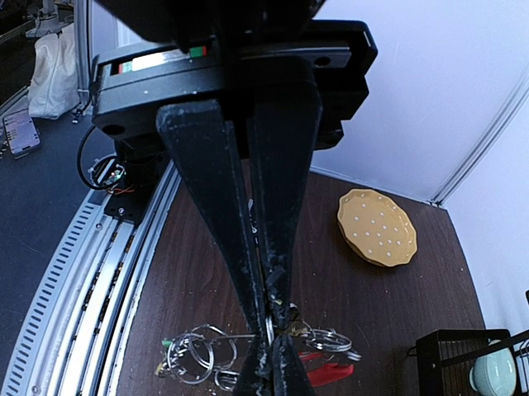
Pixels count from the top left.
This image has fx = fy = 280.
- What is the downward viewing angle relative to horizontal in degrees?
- 47°.
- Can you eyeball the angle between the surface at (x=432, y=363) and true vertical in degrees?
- 1°.
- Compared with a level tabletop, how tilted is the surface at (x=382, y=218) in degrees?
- 2°.
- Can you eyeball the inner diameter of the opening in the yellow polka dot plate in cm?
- 18 centimeters.
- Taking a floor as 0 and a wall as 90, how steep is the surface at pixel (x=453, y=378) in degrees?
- 1°.
